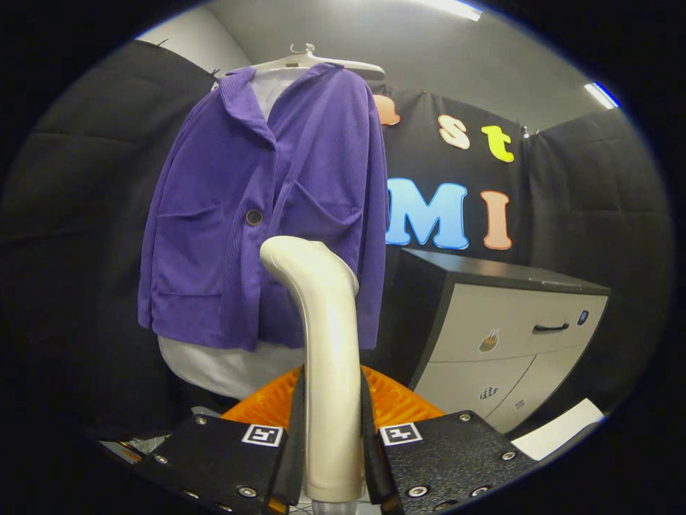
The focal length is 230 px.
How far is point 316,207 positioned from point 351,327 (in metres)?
0.200

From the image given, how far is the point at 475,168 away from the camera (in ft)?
2.880

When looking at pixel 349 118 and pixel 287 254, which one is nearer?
pixel 287 254

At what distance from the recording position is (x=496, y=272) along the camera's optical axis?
33.2 cm

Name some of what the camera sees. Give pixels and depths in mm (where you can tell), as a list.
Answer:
- white garment [224, 365]: 305 mm
- pale hanger [309, 59]
- dark handle [549, 329]
- white sheet [560, 429]
- cabinet [509, 329]: 287 mm
- purple jacket [266, 214]: 284 mm

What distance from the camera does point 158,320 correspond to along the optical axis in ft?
0.959

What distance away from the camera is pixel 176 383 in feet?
2.149

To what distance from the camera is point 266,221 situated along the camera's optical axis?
0.282m

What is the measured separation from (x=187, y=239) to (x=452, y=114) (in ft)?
4.252

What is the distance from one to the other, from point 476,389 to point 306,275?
416mm

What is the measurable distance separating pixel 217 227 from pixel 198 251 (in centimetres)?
5.0

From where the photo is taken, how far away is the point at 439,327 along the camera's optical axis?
29.7cm

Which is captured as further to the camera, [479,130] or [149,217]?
[479,130]

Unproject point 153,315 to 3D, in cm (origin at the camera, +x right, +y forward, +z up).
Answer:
(-32.6, 29.4, -11.2)

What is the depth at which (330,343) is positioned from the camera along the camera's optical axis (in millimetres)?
115

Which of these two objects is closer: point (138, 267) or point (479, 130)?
point (138, 267)

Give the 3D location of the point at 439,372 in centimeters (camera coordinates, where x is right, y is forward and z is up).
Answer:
(15.8, 30.9, -20.7)

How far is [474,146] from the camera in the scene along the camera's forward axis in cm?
88.4
